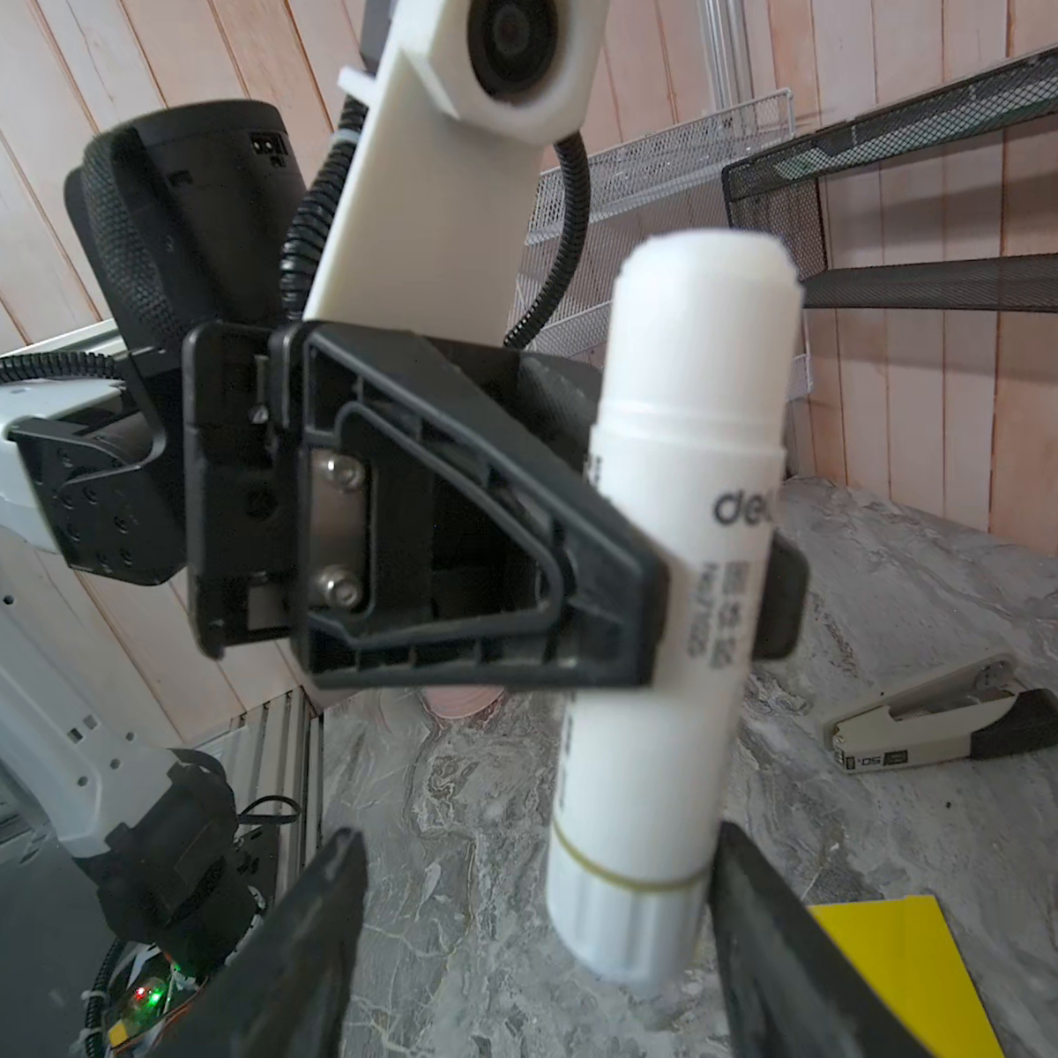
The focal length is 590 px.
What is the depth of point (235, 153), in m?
0.170
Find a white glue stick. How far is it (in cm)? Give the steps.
Position in the image: (689, 457)
Edges: (620, 981), (714, 231)
Size in the image = √((714 - 620)² + (981 - 231)²) = 756 px
Real size ≈ 9.4 cm
Depth = focal length × real size / size in the image = 590 × 9.4 / 756 = 7.3 cm
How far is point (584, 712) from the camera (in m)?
0.082
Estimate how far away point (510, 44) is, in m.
0.111
